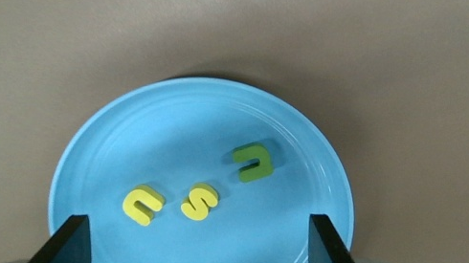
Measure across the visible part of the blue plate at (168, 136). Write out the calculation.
Real span ≈ 18.8 cm
Edges: (51, 192), (349, 192)
Span in pixels = 349 - 51 = 298 px
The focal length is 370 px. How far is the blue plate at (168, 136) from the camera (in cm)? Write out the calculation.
Depth = focal length * real span / span in pixels = 370 * 18.8 / 298 = 23.3 cm
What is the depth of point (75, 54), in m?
0.240
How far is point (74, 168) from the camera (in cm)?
23.8
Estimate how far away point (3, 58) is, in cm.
24.1
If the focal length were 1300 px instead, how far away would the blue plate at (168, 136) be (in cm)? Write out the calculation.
Depth = focal length * real span / span in pixels = 1300 * 18.8 / 298 = 82.0 cm
